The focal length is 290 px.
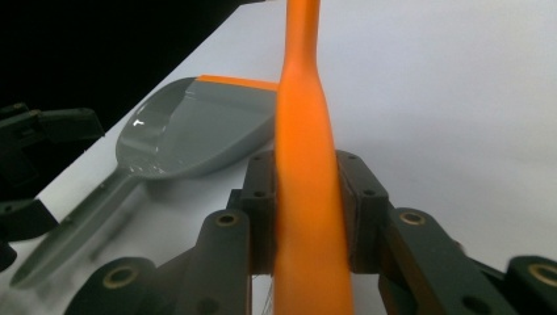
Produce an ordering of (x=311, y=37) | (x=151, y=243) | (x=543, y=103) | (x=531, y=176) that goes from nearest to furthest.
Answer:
(x=311, y=37) → (x=531, y=176) → (x=543, y=103) → (x=151, y=243)

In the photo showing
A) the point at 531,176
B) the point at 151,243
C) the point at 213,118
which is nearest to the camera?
the point at 531,176

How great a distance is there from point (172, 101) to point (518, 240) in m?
0.327

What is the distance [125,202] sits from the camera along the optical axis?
267mm

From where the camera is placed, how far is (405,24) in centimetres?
26.5

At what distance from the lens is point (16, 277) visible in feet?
0.645

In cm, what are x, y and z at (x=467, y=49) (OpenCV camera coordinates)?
(14.4, -8.2, 21.5)

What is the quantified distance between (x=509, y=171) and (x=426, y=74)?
98 millimetres

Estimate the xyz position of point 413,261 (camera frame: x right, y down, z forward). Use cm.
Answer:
(2.6, 2.0, 5.5)

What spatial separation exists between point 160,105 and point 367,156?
24.4 centimetres

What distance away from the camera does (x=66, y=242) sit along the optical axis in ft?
0.671

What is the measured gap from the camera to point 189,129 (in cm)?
29.7

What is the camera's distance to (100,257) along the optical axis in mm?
233

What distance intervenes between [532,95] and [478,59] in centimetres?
4.8

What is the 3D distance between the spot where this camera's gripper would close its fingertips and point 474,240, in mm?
96

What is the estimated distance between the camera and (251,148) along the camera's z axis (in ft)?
0.762

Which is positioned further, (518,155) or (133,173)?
(133,173)

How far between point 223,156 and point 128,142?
114 millimetres

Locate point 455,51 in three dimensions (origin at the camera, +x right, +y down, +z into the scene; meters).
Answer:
(0.137, -0.081, 0.219)

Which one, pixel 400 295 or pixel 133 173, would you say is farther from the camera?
pixel 133 173

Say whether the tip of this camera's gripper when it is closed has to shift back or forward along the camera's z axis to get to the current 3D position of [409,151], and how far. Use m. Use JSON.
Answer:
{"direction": "forward", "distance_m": 0.069}

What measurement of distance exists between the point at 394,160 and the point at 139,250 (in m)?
0.199

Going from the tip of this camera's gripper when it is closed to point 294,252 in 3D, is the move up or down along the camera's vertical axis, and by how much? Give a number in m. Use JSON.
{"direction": "down", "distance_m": 0.019}

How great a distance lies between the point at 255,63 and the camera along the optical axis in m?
0.335

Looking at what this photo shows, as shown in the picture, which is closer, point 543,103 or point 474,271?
point 474,271

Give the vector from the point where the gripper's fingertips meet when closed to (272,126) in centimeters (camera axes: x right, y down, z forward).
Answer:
(-1.3, -3.0, 11.4)

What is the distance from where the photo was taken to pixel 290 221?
81 mm
